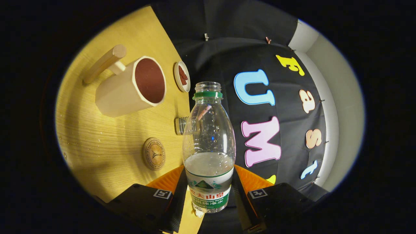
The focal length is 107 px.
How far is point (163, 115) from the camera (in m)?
0.351
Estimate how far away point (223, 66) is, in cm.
71.4
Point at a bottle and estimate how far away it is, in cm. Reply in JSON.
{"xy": [208, 146], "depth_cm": 9.9}
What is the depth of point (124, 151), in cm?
15.5
